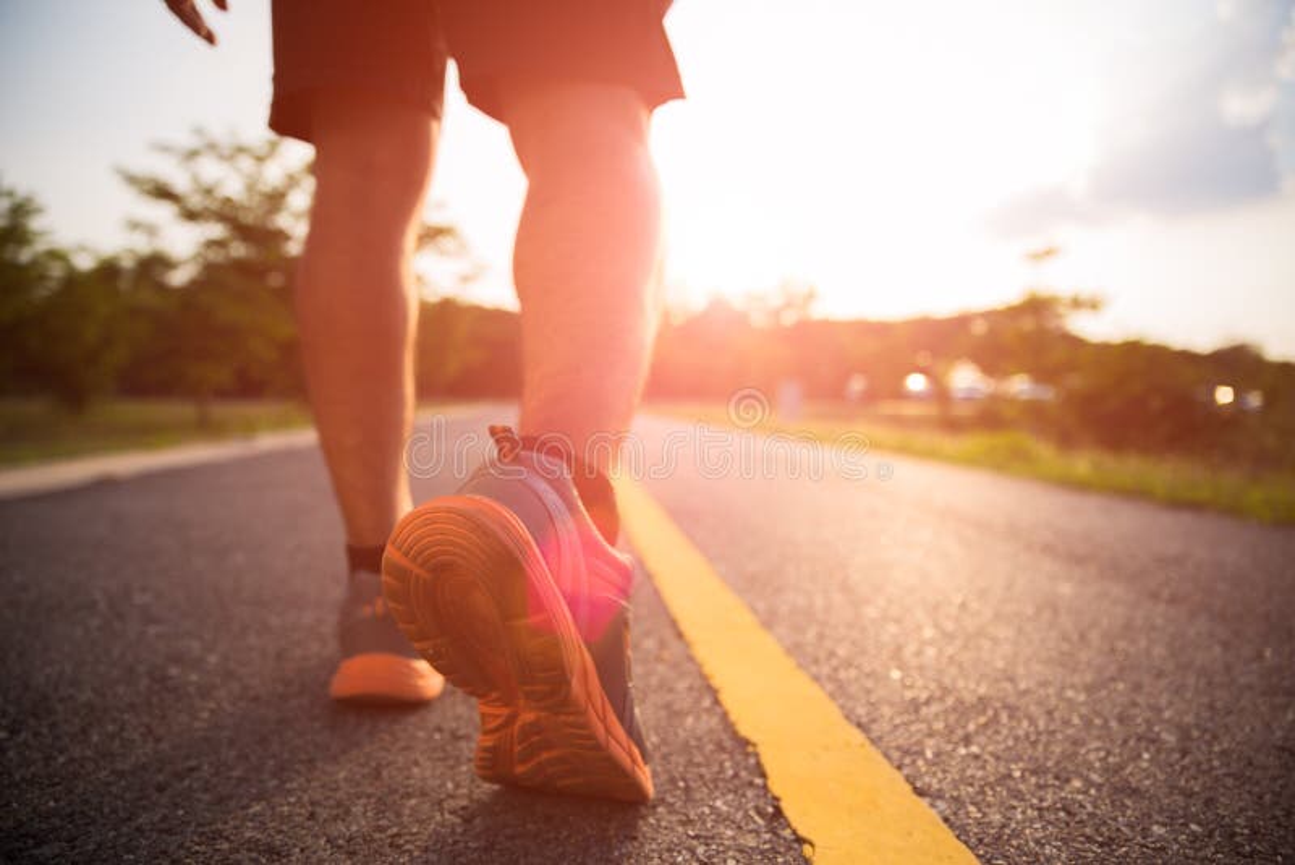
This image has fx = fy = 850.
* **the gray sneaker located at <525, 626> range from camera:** 55.1 centimetres
